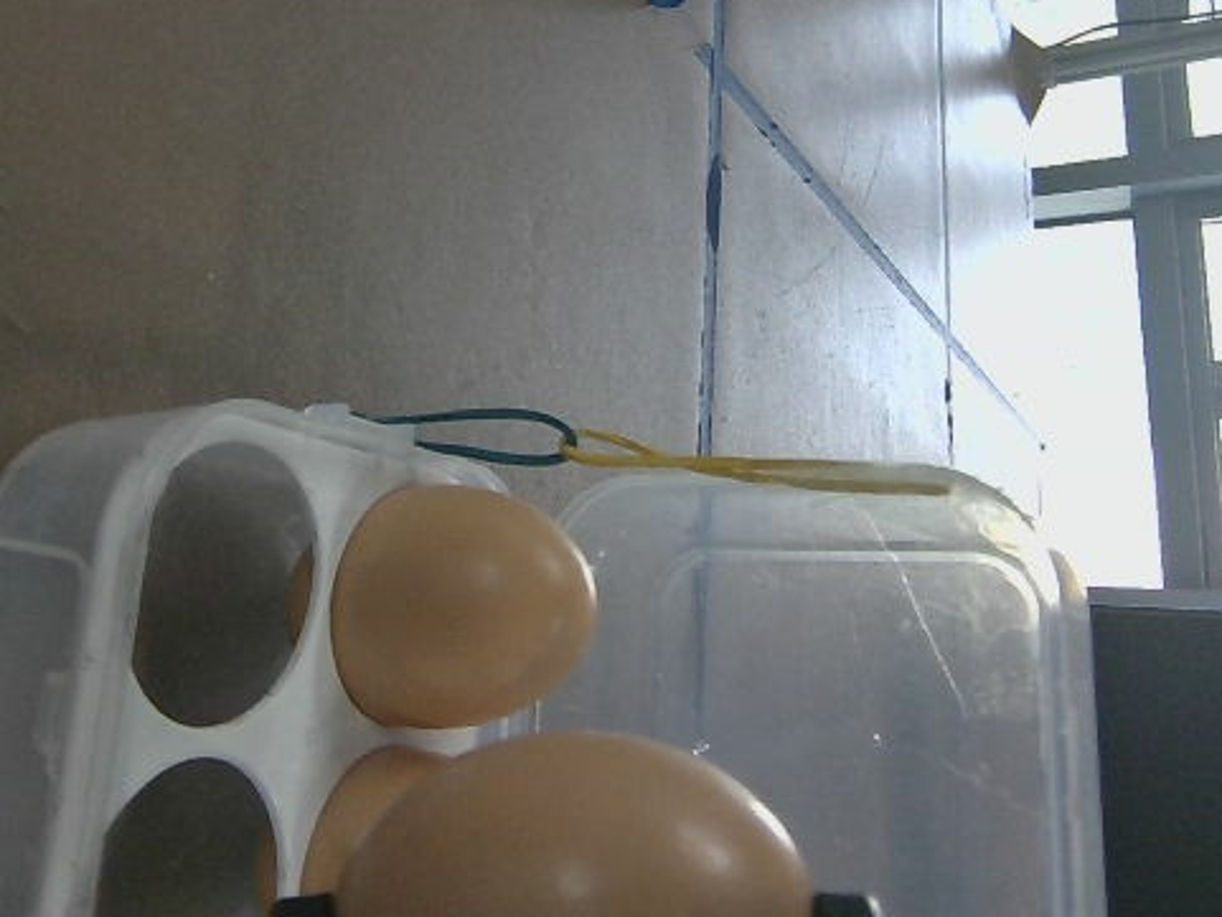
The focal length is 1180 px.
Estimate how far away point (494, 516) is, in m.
0.21
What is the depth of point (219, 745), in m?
0.18
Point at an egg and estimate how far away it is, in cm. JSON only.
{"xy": [463, 600], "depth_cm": 19.8}
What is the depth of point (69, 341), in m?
0.20
